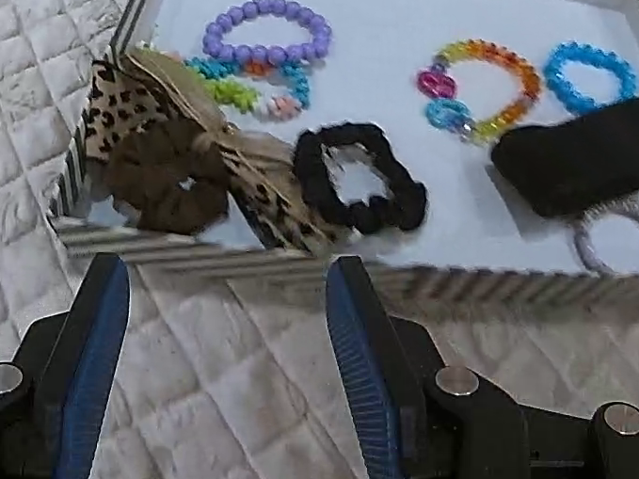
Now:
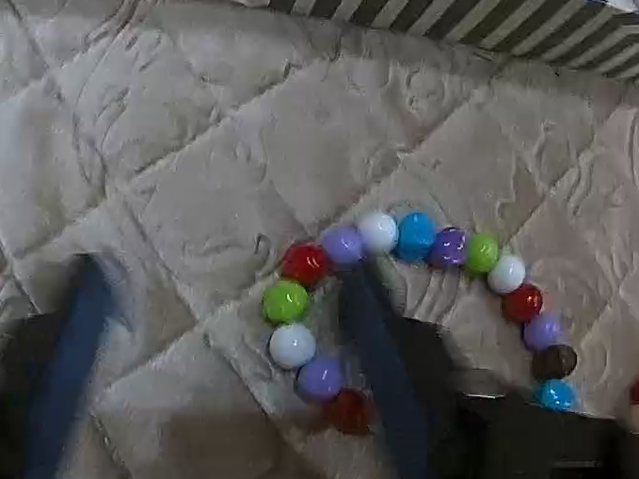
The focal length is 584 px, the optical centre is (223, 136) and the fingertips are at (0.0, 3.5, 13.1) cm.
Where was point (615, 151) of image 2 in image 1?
[628, 356]
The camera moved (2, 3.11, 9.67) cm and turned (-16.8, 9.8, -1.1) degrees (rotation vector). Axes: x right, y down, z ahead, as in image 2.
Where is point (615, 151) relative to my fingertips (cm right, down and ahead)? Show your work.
Match in image 1: (628, 356)
Lens distortion: too large to triangulate
Estimated depth ≈ 15.0 cm
Right of the camera ≈ 12.0 cm
Down from the camera ≈ 0.4 cm
Offset = (right, down, depth) - fingertips = (12.0, 0.4, 15.0) - (0.0, 3.5, 13.1) = (12.0, -3.1, 1.9) cm
Between the fingers? no
